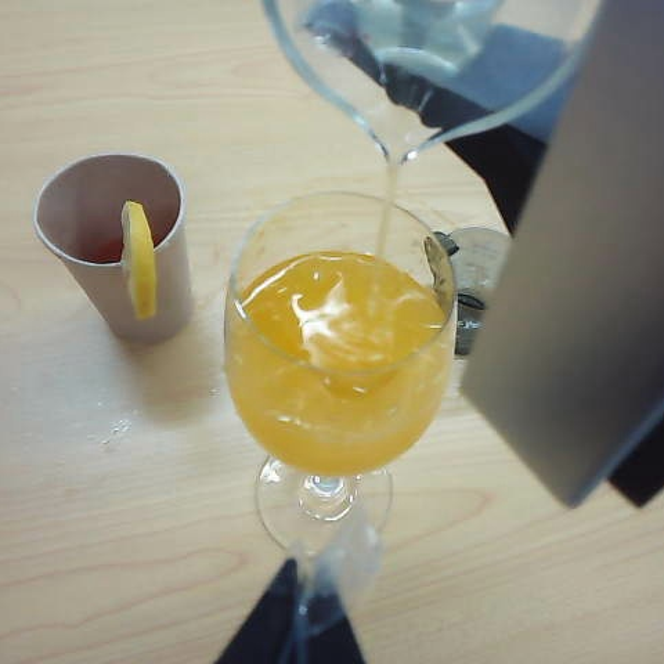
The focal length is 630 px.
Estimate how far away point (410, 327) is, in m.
0.198
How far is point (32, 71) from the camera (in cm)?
49.6
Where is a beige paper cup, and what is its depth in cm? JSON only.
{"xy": [78, 217], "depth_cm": 34.7}
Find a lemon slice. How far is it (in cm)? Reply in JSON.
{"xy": [139, 256], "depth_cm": 27.1}
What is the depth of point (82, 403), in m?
0.359
